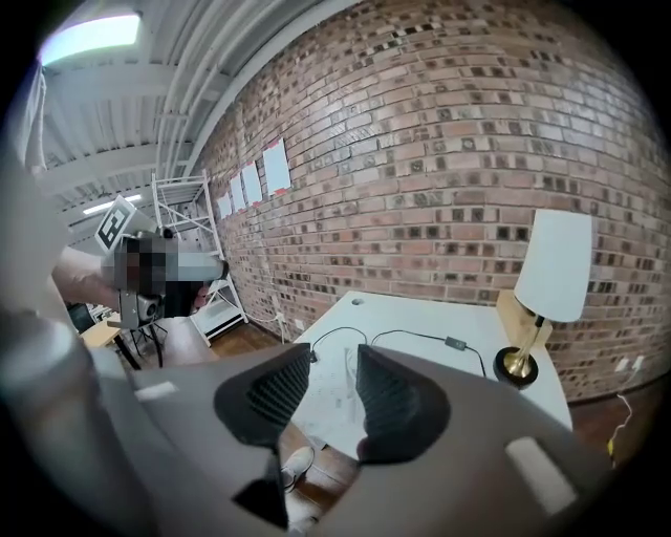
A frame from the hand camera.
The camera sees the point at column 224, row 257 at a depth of 67.3 in.
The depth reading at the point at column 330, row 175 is 26.5 in.
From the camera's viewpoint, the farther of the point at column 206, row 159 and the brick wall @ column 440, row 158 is the point at column 206, row 159.
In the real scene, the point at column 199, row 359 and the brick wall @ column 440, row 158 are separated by 97.6 in, point to point.
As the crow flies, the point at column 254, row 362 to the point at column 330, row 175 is 29.9 in.
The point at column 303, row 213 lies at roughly 32.7 in from the camera.
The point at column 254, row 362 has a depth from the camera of 2.7 in.
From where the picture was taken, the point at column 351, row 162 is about 23.6 in away.
